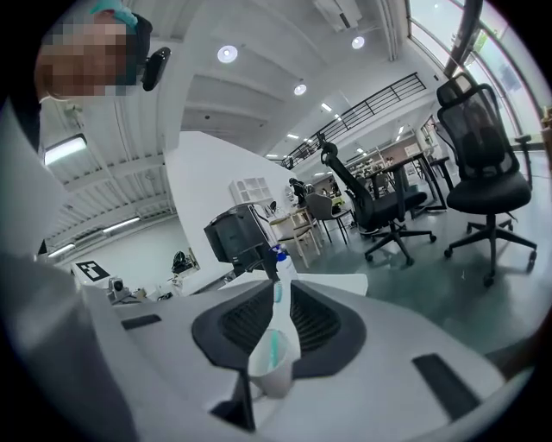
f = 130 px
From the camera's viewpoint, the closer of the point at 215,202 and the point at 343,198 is the point at 215,202.
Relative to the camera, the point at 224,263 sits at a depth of 3.9 ft.
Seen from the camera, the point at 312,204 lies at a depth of 5.8 ft.
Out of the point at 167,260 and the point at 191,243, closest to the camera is the point at 191,243.
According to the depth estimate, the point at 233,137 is 20.3 ft from the camera.
